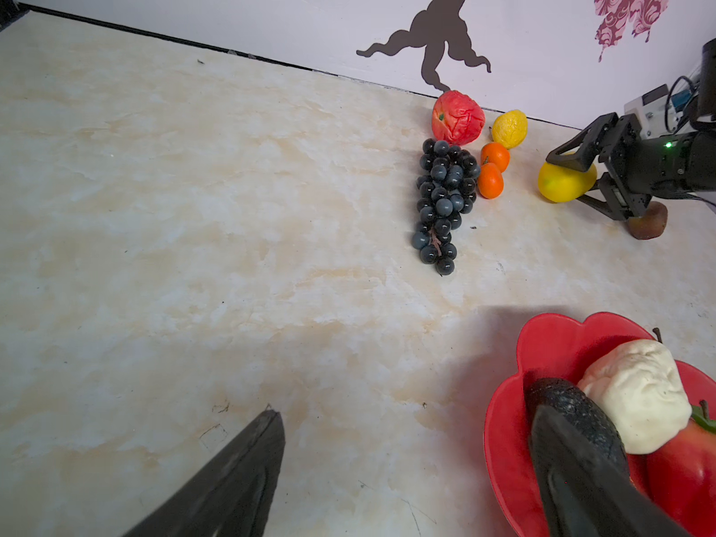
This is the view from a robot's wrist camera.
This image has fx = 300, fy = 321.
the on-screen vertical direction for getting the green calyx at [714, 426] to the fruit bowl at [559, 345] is up
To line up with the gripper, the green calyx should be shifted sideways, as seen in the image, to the left.
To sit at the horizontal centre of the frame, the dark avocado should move left.
